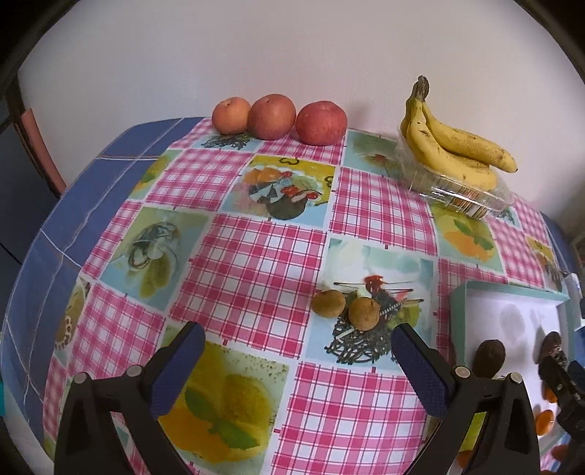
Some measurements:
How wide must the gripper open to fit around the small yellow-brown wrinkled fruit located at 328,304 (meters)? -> My estimate is 0.028 m.
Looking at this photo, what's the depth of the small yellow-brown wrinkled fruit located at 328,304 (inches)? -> Maybe 6.8 in.
